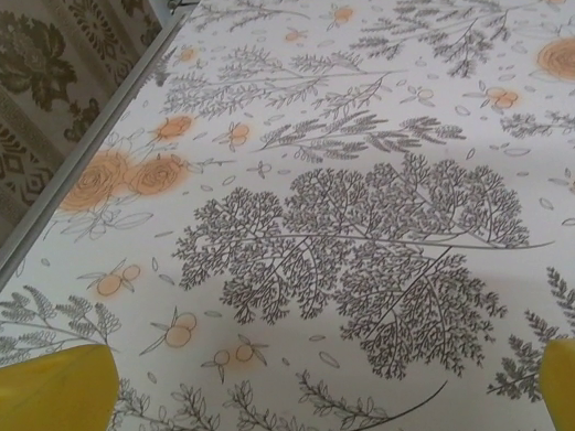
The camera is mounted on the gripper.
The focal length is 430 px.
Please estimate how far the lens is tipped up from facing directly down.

40 deg

